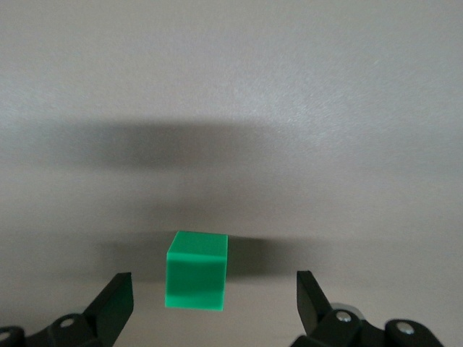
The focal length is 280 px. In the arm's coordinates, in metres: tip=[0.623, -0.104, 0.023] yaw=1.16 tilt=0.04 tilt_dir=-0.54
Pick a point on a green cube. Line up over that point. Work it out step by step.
Green cube: at (197, 270)
Where the gripper would land: (214, 276)
Error right in the image ≈ -0.010 m
Error up in the image ≈ 0.005 m
Image right, in the arm's axes = (cos(yaw), sin(yaw)) = (cos(1.16), sin(1.16)) = (0.399, 0.917)
Image up, in the arm's axes = (-sin(yaw), cos(yaw)) = (-0.917, 0.399)
Move = error right × image right + error up × image up = -0.010 × (0.399, 0.917) + 0.005 × (-0.917, 0.399) = (-0.009, -0.007) m
Target = tip + move = (0.623, -0.104) + (-0.009, -0.007) = (0.614, -0.111) m
Length of the move = √((-0.009)² + (-0.007)²) = 0.011 m
Lined up before the move (within 0.02 m)? 0.011 < 0.02, so yes
